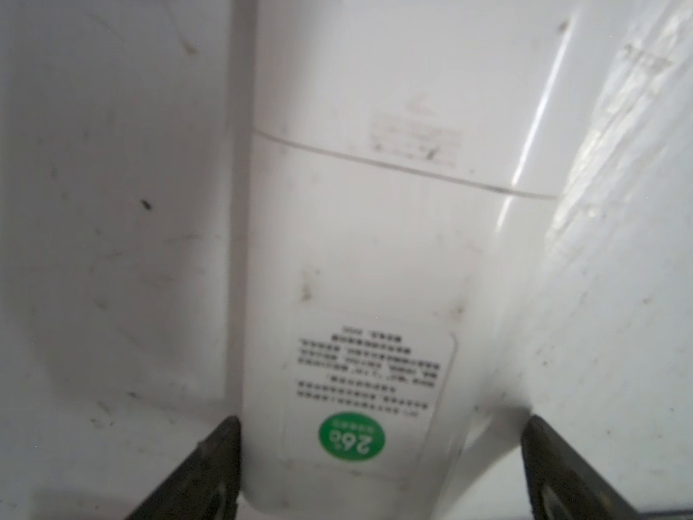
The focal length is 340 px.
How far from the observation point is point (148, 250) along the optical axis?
0.290ft

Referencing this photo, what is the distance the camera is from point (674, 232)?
0.066 metres

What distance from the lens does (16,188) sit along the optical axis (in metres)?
0.086

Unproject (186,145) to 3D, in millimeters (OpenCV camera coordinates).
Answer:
(-34, -23, 75)

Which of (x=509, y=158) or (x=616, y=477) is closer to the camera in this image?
(x=509, y=158)

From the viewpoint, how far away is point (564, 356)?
0.085 metres

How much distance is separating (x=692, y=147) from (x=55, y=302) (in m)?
0.154

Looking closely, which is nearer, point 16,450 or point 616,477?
point 616,477

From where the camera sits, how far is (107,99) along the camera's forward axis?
0.074 m

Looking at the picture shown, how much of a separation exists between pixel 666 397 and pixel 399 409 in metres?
0.075

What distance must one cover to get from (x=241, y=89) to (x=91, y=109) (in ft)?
0.108

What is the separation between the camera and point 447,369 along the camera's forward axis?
69 millimetres

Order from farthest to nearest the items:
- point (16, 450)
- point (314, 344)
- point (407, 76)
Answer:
point (16, 450) → point (314, 344) → point (407, 76)

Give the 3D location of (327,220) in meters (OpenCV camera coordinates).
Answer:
(-0.003, -0.007, 0.062)

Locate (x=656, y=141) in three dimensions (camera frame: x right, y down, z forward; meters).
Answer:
(0.061, -0.022, 0.060)

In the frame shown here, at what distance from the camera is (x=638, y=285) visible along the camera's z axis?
2.87 inches

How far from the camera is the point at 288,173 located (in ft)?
0.198

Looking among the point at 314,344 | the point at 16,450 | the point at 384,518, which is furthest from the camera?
the point at 16,450

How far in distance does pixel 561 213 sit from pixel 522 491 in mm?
88

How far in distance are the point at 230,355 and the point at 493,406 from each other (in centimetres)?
7.5

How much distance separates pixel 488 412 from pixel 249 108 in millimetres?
96

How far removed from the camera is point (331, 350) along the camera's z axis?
7.2cm
